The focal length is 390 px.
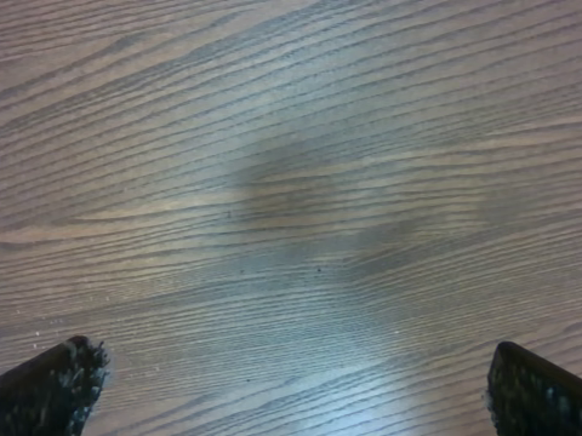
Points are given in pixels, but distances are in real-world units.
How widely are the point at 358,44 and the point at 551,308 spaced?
0.842 feet

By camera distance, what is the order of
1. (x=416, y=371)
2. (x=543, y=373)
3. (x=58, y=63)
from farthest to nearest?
(x=416, y=371)
(x=58, y=63)
(x=543, y=373)

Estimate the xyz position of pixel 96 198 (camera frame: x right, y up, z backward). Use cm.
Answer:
(-14.7, 1.5, -29.9)

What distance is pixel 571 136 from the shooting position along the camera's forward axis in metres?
0.288

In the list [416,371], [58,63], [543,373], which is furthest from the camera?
[416,371]

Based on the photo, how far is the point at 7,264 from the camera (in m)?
0.308

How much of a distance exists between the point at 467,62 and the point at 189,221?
236 millimetres

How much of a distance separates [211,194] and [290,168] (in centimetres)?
6.2

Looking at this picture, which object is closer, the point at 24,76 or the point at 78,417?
the point at 78,417

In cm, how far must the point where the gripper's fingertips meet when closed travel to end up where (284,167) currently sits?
21.2

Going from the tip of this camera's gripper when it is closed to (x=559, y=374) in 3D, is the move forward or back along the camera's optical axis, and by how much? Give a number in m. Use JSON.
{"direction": "back", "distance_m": 0.022}

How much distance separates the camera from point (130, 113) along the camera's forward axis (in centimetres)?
28.9

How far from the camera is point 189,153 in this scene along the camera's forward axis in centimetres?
29.3

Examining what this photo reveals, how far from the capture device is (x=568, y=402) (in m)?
0.068

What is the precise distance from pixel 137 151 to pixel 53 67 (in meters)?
0.083

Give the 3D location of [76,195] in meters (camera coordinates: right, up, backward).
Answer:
(-0.161, 0.017, -0.299)

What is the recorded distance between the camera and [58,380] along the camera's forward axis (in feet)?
0.256

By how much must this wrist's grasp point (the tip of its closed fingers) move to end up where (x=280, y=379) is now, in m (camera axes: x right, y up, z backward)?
(-0.010, -0.098, -0.227)

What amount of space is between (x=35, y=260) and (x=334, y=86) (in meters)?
0.264

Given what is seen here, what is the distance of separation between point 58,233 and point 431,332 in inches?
11.87

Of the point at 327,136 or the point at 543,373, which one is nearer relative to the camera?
the point at 543,373

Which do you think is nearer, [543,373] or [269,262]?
[543,373]

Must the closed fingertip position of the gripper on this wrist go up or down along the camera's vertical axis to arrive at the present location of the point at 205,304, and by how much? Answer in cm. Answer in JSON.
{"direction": "down", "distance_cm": 3.4}

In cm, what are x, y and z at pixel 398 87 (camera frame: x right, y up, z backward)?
(7.8, 9.5, -28.4)

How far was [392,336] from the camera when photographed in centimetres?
31.4

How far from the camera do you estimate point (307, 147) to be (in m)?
0.291

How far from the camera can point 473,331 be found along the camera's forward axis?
0.313m
